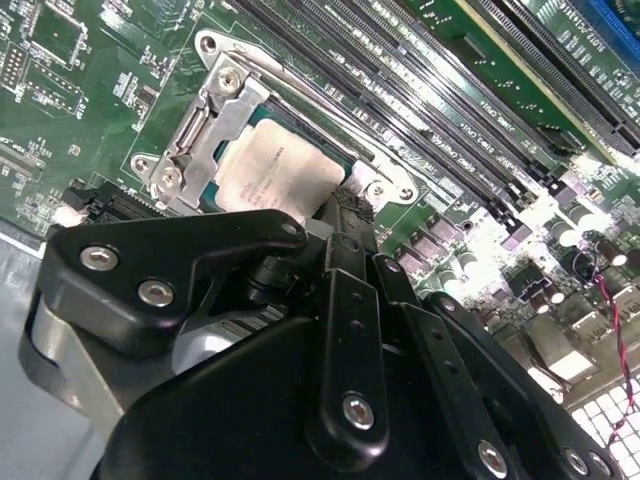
Operator: Estimate depth: the spot at <211, 232>. No need to be exact. Answer in a sentence.
Robot: The spot at <211, 232> is at a depth of 9 cm.
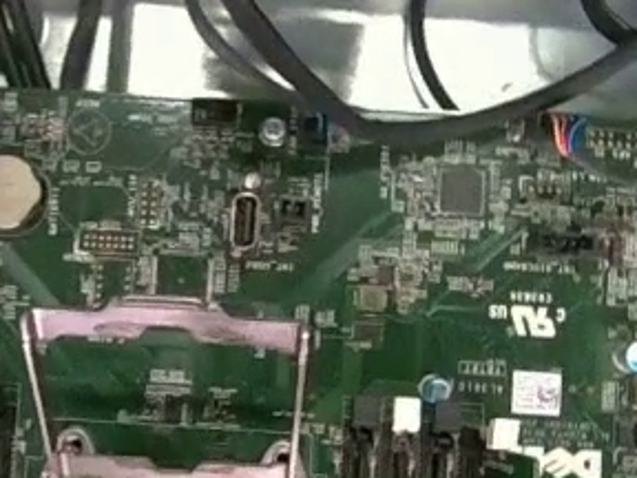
Operator: Estimate depth: the spot at <239, 153>. No need to be exact. Answer in a sentence.
Robot: The spot at <239, 153> is at a depth of 24 cm.
